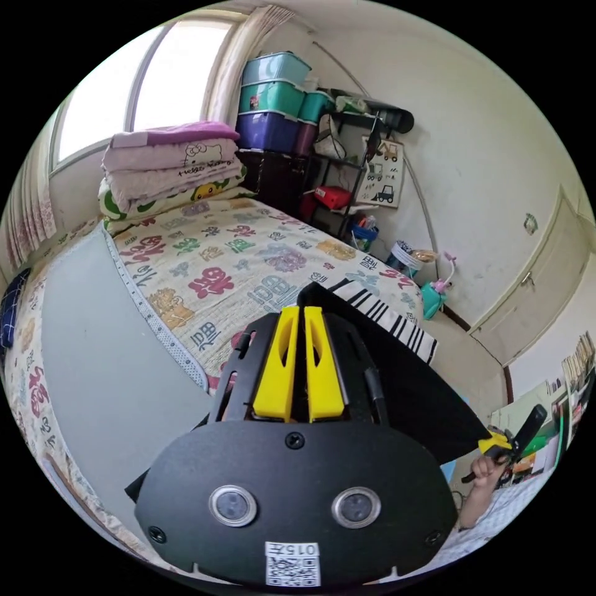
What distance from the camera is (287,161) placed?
125.1 centimetres

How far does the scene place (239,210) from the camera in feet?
3.053

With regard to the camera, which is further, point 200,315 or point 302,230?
point 302,230

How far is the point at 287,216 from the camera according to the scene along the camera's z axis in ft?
3.395

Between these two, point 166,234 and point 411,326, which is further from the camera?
point 166,234

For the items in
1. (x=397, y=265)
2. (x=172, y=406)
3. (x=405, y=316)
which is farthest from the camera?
(x=397, y=265)

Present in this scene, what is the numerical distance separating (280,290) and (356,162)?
5.218ft

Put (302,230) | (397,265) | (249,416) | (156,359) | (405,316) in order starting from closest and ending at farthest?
(249,416) < (156,359) < (405,316) < (302,230) < (397,265)

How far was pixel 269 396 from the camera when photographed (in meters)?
0.065

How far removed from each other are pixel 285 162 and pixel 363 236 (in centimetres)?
100.4

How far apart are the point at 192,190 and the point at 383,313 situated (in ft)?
3.774

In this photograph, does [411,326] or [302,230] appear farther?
[302,230]

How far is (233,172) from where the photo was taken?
90.0 cm

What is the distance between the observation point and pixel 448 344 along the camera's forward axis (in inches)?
54.64

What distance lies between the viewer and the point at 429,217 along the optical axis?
1.323 meters

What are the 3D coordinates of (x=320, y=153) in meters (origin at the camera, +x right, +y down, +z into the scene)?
(0.193, -1.402, 1.259)

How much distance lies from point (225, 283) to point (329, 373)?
0.540 metres

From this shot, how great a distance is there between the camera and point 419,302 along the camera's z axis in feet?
2.281

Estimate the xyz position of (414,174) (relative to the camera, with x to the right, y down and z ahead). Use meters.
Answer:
(1.120, -1.249, 1.189)

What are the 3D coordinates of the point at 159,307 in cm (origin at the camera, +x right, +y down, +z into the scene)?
(-41.0, 1.1, 41.4)

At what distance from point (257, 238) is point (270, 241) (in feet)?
0.215

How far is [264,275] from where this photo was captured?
603 mm

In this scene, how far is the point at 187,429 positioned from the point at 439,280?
204.2 cm
